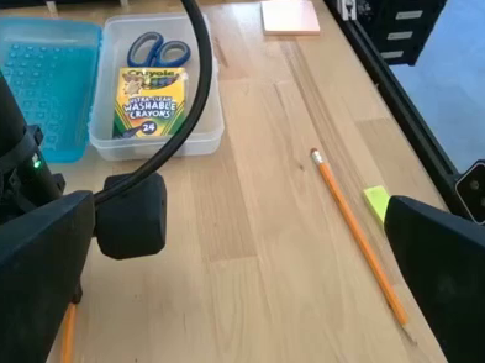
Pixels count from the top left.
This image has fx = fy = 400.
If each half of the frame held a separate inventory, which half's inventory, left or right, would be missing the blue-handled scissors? Right
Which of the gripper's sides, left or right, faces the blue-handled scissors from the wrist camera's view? Left
